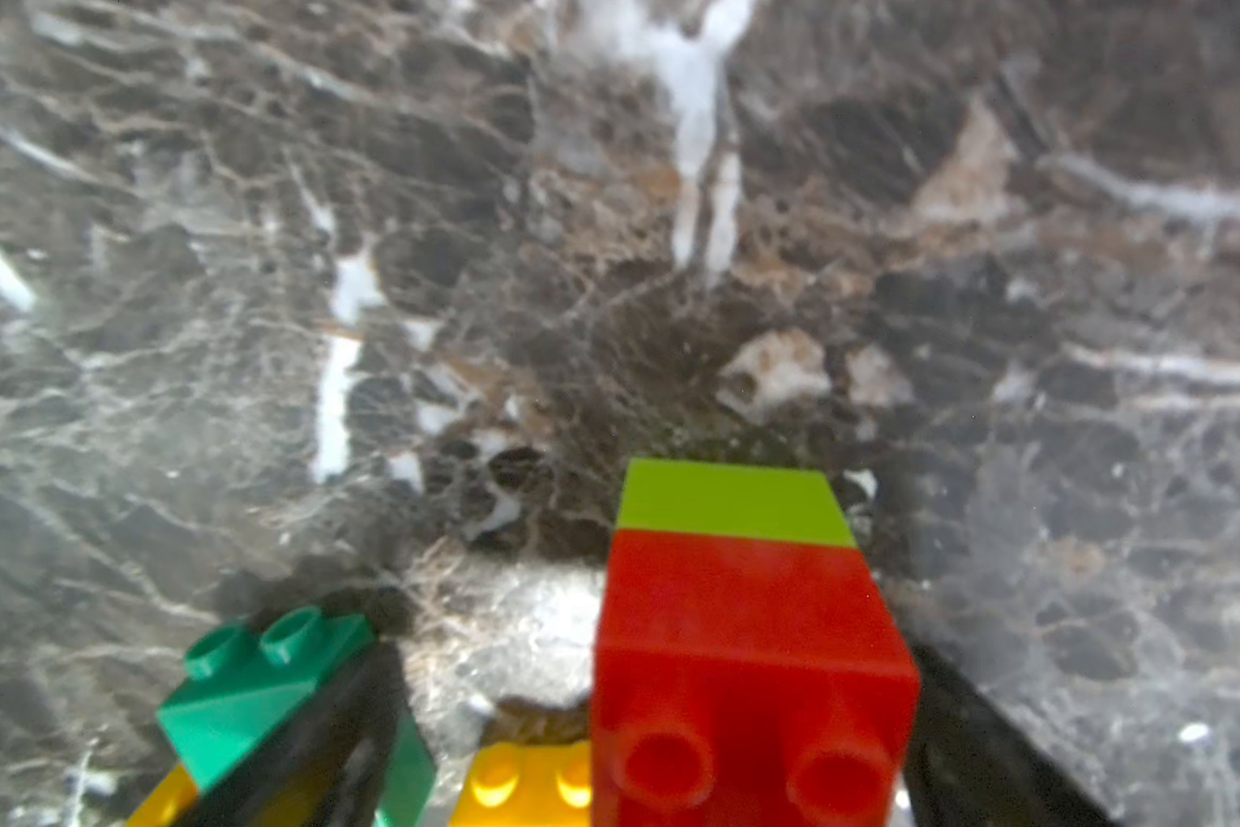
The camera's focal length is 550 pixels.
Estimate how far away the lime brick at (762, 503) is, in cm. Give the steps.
Actual span ≈ 3.1 cm
Edge pixels: (623, 492), (841, 510)
Span in pixels = sqrt((841 - 623)^2 + (510 - 492)^2) = 219 px
Depth = focal length * actual span / span in pixels = 550 * 3.1 / 219 = 7.8 cm
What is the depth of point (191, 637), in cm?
10.8
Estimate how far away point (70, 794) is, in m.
0.123
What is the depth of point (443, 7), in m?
0.075
